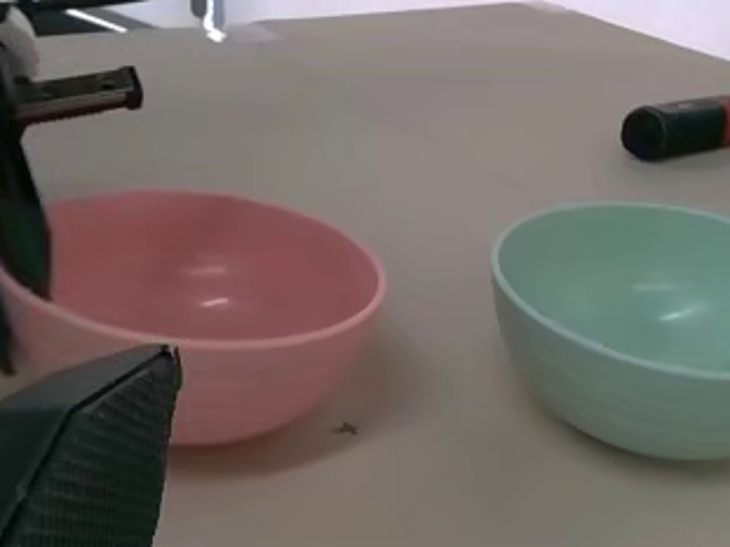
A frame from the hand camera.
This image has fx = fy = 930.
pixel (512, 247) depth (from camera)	33.5 centimetres
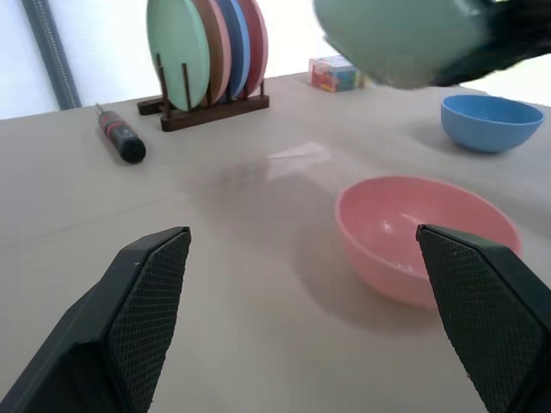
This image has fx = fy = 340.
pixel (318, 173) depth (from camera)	43.6 centimetres
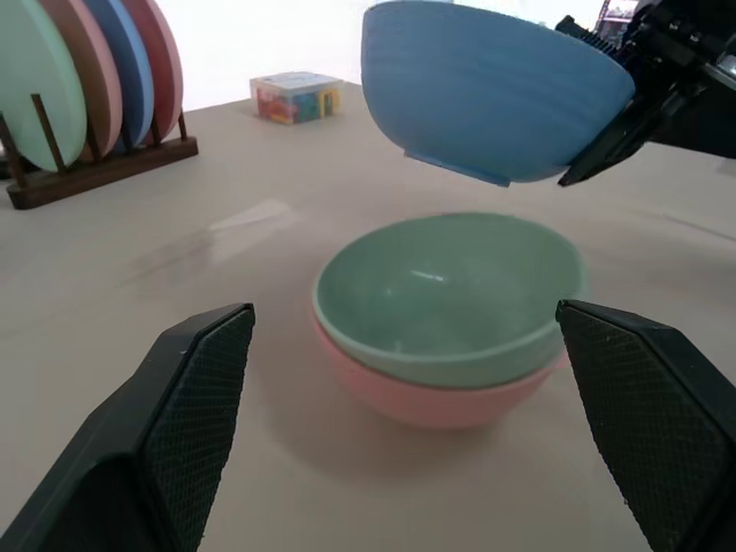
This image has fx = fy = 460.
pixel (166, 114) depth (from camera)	52.9 centimetres
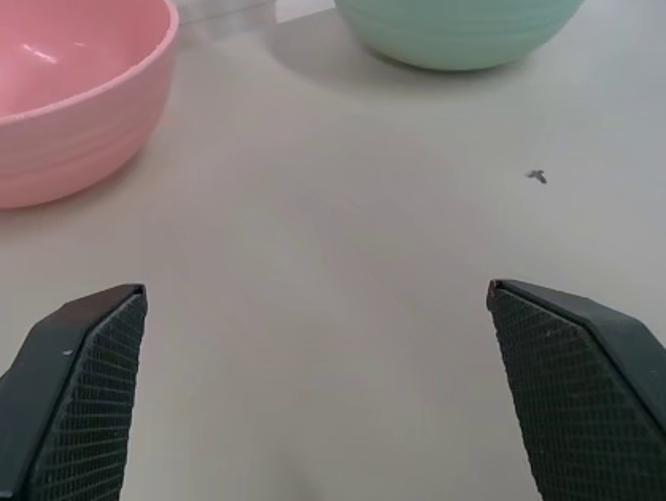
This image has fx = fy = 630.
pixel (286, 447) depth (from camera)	16.6 centimetres
